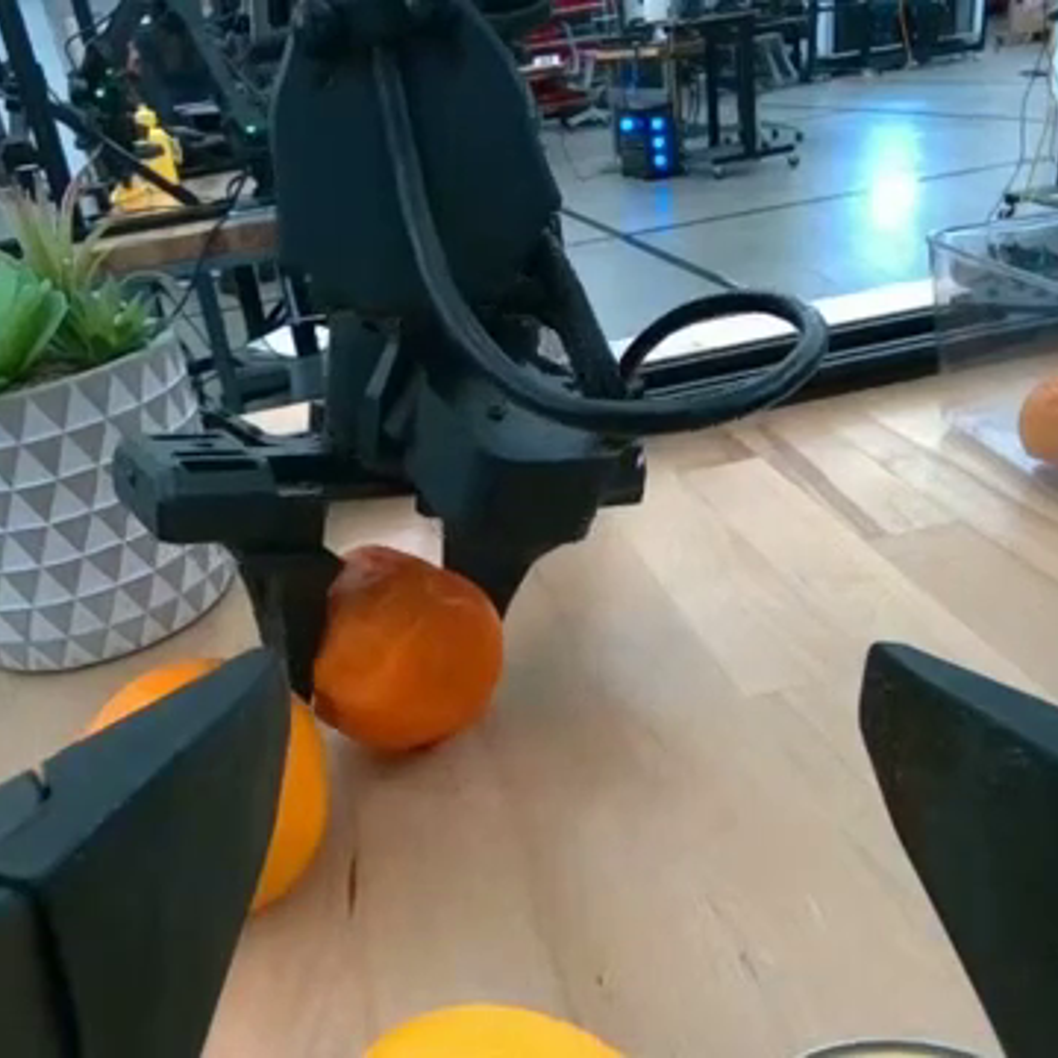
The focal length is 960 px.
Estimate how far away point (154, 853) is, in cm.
7.3
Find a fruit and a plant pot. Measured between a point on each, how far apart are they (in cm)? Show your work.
Fruit: pixel (407, 665), depth ≈ 30.3 cm
Plant pot: pixel (69, 589), depth ≈ 39.8 cm
Gap across the image ≈ 15.2 cm
Depth gap = 39.8 - 30.3 = 9.5 cm
Total distance = √(gap across the image² + depth gap²) = √(15.2² + 9.5²) = 17.9 cm
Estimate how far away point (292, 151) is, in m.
0.236
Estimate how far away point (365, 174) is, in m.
0.232
